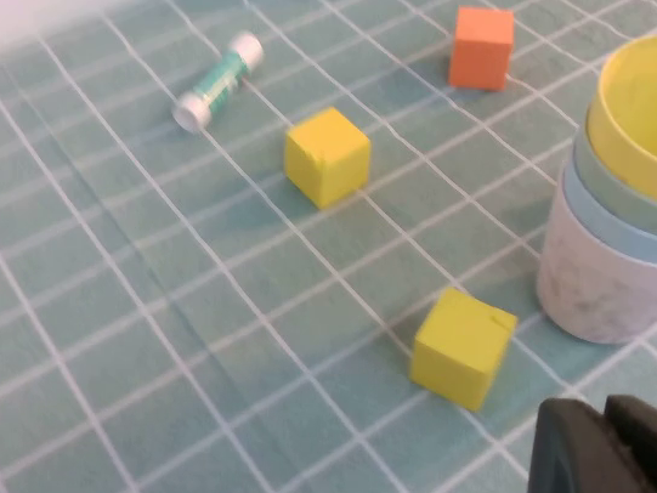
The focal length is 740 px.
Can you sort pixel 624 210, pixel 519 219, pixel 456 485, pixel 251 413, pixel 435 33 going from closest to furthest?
pixel 624 210
pixel 456 485
pixel 251 413
pixel 519 219
pixel 435 33

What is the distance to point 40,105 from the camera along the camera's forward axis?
49.6 cm

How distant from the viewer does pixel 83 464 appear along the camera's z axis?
333mm

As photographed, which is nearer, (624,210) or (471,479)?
(624,210)

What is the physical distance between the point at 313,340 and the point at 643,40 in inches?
7.80

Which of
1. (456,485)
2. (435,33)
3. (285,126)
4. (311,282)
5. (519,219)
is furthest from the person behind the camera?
(435,33)

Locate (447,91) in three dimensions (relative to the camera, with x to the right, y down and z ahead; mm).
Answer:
(79, -103, 499)

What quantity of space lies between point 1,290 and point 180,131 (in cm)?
15.0

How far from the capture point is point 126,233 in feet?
1.380

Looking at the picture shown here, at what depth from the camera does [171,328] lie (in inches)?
14.91

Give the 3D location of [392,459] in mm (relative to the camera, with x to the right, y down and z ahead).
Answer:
(29, 96, 332)

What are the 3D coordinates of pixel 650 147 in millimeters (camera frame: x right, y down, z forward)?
(140, -43, 329)

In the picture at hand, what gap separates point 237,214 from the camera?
0.428m

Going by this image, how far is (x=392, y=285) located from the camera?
39.4 centimetres

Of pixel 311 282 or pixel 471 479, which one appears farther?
pixel 311 282

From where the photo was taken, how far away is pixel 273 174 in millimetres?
449

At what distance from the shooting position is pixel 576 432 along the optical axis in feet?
0.328

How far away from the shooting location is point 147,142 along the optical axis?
471mm

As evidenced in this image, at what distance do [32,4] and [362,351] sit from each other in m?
0.359

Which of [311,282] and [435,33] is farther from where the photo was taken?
[435,33]

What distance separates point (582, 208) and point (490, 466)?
0.120 meters

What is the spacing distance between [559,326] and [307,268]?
0.132m

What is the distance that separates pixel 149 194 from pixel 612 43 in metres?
0.338
